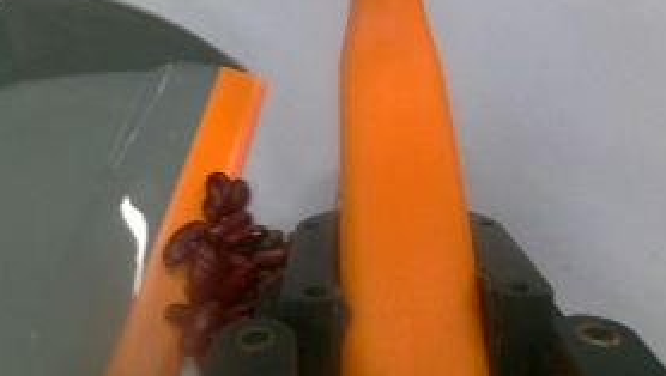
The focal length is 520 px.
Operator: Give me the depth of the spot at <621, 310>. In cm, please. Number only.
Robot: 14.9
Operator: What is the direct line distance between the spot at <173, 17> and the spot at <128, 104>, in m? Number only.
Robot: 0.048
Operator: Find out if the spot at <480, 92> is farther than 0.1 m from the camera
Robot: yes
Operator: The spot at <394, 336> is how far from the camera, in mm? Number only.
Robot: 78
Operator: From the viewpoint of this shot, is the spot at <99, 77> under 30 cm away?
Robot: yes
